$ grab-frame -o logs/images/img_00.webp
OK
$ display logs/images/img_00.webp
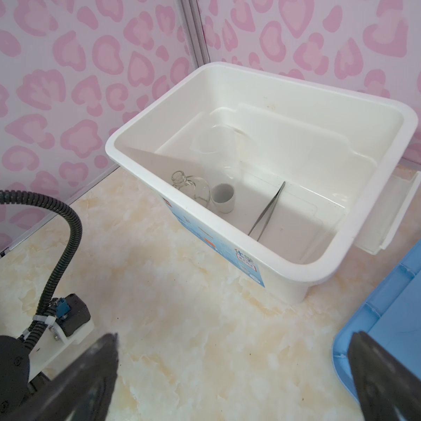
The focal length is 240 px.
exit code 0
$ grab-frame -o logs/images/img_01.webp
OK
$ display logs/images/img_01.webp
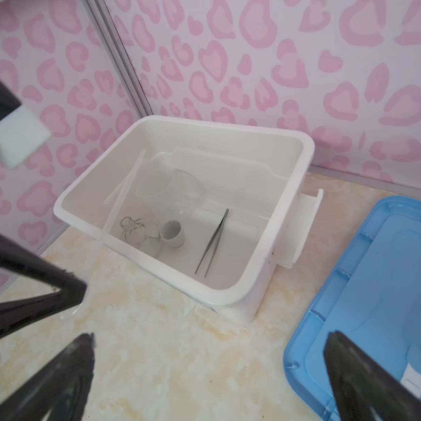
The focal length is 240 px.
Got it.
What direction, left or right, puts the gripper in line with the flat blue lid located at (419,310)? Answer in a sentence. The side of the gripper that the flat blue lid located at (419,310) is on is the right.
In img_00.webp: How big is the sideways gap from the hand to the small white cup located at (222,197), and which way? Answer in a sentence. I need to move sideways to line up with the small white cup located at (222,197), and the move is 0.013 m left.
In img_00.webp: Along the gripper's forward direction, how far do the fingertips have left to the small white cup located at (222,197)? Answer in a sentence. The gripper's remaining advance to be level with the small white cup located at (222,197) is 0.333 m.
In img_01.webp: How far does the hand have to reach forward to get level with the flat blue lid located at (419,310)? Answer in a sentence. The approach depth from the fingertips to the flat blue lid located at (419,310) is about 0.151 m.
